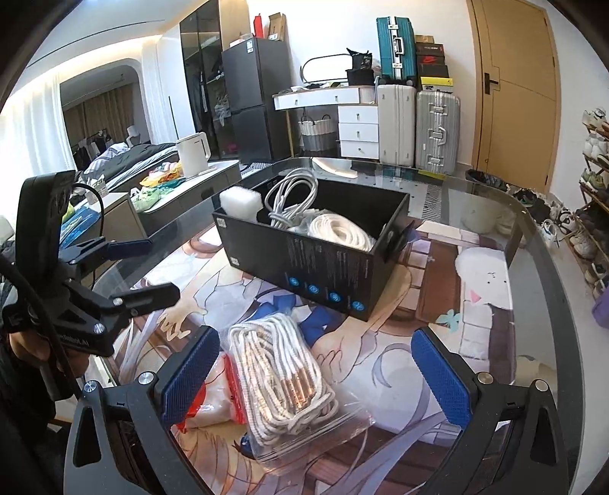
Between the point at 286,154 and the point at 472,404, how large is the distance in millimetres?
2576

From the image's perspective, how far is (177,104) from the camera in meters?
2.243

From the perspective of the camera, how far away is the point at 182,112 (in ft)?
7.608

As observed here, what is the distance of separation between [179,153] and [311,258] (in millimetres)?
1198

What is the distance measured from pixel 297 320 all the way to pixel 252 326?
46 millimetres

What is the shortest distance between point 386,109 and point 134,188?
70.51 inches

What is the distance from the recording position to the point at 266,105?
1862mm

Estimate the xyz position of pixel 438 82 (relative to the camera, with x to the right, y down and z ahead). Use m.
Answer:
(0.931, -1.382, 1.184)

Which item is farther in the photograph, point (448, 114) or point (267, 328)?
point (448, 114)

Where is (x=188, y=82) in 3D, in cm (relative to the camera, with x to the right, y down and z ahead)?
(-163.8, -232.4, 197.6)

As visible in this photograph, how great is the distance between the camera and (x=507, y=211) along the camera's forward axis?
0.355m

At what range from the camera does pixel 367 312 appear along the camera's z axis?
187 mm

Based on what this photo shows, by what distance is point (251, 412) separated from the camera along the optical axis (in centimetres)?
11.9

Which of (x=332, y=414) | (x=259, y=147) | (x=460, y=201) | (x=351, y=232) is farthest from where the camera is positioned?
(x=259, y=147)

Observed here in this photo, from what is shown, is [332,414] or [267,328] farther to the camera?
[267,328]

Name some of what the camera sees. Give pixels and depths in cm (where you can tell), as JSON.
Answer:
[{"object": "counter", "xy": [533, 236]}, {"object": "black box", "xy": [324, 263], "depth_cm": 17.9}, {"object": "white foam block", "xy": [241, 201], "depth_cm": 20.6}, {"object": "red-and-white packet", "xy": [213, 404], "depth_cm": 13.0}]

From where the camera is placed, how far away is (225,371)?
14.8cm

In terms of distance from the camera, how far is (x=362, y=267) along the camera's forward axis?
0.161 m
